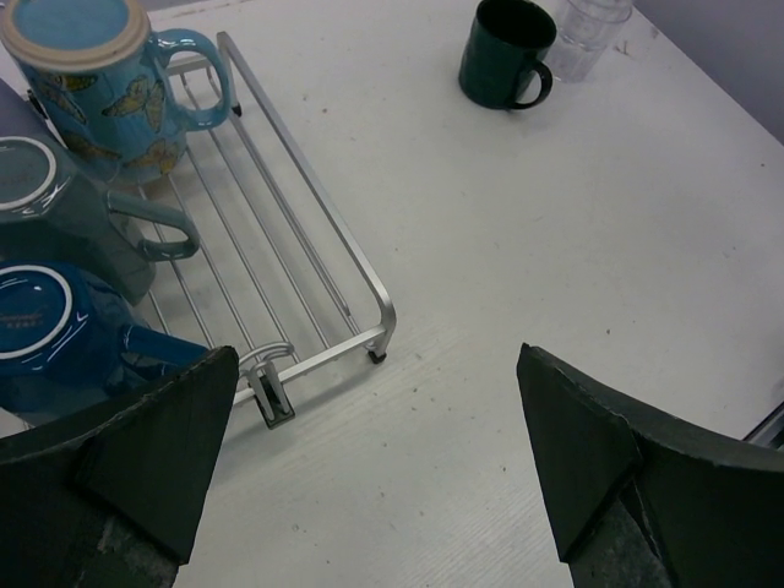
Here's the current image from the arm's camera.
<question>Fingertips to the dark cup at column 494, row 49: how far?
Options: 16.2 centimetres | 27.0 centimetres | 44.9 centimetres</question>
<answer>44.9 centimetres</answer>
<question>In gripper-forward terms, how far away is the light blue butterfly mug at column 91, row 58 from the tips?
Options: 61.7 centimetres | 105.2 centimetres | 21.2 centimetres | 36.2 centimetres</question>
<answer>21.2 centimetres</answer>
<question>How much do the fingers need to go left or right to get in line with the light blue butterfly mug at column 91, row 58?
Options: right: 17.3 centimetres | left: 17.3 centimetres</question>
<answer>left: 17.3 centimetres</answer>
